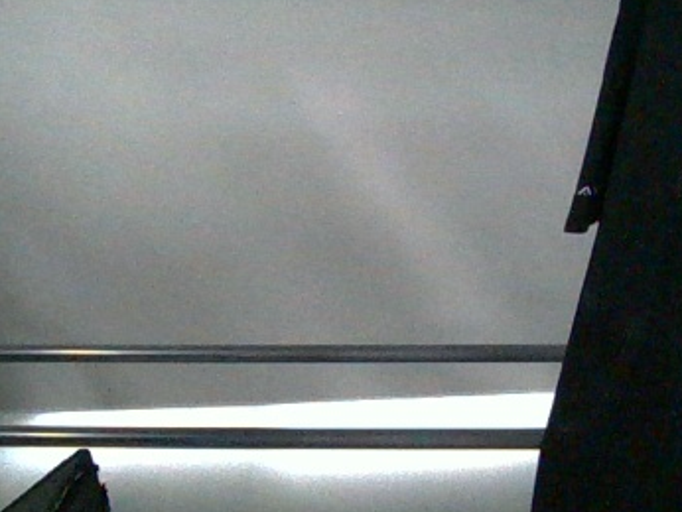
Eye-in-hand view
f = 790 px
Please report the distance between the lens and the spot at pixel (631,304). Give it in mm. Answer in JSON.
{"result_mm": 732}

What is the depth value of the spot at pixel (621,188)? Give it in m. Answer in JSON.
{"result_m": 0.711}

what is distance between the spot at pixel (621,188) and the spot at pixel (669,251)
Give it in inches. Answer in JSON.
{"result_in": 2.8}

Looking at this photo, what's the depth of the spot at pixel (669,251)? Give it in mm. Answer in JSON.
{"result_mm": 692}

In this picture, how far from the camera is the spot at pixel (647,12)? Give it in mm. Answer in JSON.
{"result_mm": 637}

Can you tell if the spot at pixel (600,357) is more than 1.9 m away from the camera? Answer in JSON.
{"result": false}

